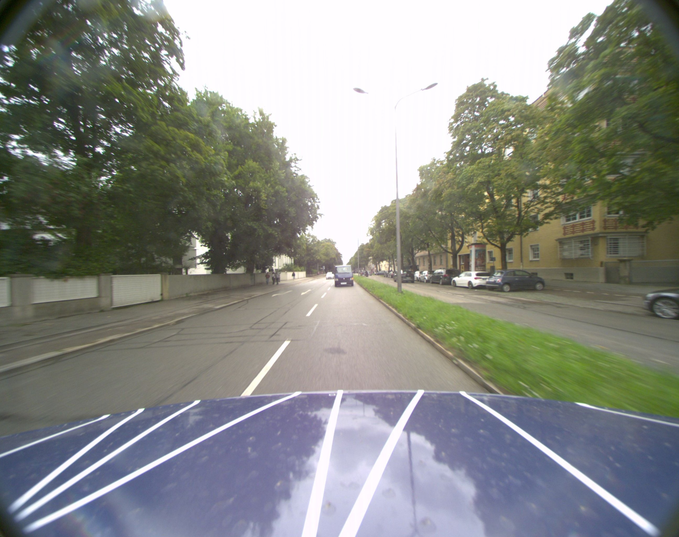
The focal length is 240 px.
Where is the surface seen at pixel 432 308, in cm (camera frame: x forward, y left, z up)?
(766, -296, -119)

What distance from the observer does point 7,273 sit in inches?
291

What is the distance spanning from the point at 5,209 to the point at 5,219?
17.0 inches

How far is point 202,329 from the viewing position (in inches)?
306

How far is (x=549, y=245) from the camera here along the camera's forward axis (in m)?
22.8

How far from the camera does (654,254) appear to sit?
60.0ft

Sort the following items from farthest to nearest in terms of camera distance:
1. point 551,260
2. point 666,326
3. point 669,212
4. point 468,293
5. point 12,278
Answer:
1. point 551,260
2. point 468,293
3. point 669,212
4. point 12,278
5. point 666,326

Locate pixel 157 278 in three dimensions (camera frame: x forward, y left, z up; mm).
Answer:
(13329, 10250, -436)

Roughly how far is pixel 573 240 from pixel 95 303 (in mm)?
31902

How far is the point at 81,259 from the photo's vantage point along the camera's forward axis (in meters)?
9.57

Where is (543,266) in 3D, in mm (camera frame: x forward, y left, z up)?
(23484, -19996, 501)

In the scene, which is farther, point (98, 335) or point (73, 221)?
point (73, 221)

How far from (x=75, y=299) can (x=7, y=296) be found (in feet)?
6.27

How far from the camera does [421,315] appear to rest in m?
6.60

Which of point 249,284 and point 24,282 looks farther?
point 249,284

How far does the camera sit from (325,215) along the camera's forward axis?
73.3ft

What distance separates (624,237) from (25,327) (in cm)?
3397

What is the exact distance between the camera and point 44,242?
834 cm

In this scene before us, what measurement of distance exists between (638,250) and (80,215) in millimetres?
33124

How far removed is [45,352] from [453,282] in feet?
77.7

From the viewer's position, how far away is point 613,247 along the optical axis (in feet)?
60.7

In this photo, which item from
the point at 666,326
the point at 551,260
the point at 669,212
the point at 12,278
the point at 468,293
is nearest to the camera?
the point at 666,326
